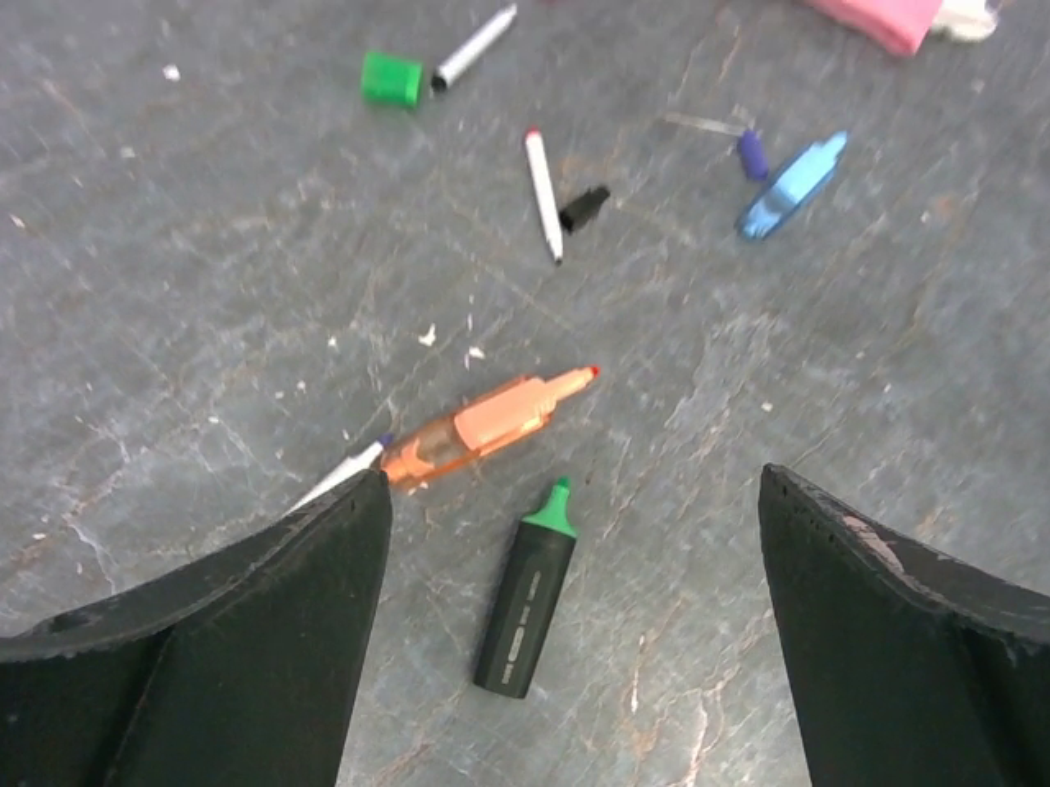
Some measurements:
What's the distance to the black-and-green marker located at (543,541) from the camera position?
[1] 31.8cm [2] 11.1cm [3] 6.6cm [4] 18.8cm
1
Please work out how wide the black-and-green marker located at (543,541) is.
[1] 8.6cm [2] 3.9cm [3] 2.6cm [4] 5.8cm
3
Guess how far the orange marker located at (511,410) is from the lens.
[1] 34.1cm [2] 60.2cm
1
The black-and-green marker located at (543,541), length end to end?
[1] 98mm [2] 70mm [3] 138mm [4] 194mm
1
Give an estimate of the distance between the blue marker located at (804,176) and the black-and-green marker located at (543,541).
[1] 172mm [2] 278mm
2
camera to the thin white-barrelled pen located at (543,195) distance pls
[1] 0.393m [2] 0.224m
1
